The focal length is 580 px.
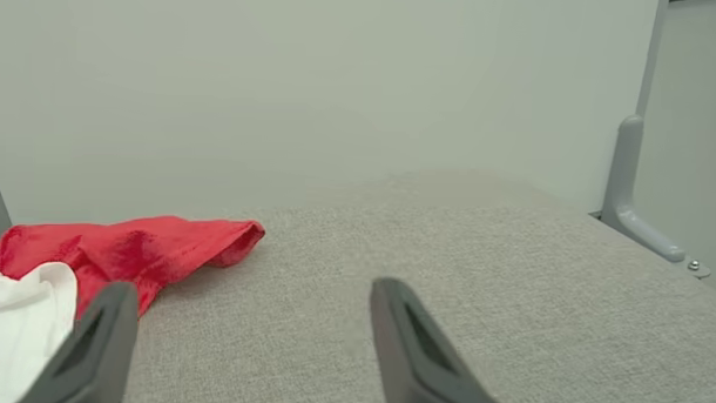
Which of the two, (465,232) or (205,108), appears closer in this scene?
(465,232)

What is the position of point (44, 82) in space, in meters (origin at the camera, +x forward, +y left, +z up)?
(0.662, 0.380, 0.148)

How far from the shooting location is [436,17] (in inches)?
32.64

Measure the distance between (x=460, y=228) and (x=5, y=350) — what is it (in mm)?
308

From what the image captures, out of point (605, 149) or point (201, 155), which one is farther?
point (605, 149)

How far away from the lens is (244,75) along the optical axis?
2.483 feet

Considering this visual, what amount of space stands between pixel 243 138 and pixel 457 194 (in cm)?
38.0

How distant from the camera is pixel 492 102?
91.6 cm

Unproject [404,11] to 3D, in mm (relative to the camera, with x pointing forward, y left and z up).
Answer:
(807, -57, 245)

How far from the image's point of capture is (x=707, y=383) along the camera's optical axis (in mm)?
298

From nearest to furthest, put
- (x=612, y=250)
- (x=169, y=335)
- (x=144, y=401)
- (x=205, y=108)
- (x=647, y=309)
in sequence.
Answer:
1. (x=144, y=401)
2. (x=169, y=335)
3. (x=647, y=309)
4. (x=612, y=250)
5. (x=205, y=108)

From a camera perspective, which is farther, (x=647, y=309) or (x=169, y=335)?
(x=647, y=309)

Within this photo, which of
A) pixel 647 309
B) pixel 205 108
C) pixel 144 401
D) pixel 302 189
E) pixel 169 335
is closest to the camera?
pixel 144 401

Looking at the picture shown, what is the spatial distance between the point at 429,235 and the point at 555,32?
1.938 ft

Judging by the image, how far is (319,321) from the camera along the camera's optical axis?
1.068 ft

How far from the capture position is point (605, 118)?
1.00 metres

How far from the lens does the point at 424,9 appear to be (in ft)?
2.69

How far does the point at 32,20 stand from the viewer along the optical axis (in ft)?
2.08

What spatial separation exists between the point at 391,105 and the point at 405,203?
1.320 feet

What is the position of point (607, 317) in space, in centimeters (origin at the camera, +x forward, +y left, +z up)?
(34.3, -13.3, -6.4)

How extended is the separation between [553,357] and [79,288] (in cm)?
25.1

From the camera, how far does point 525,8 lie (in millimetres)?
875

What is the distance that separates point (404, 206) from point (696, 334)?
0.20 metres
